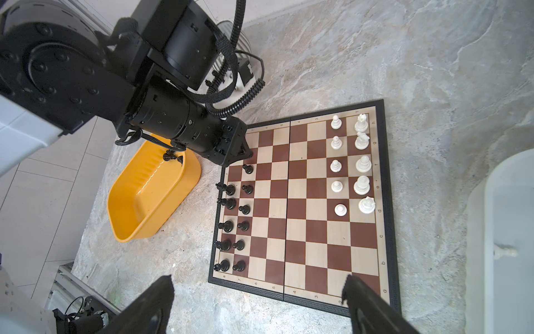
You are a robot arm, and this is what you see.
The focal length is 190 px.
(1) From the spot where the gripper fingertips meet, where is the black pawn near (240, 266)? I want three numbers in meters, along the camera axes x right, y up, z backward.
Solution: -0.027, -0.084, -0.222
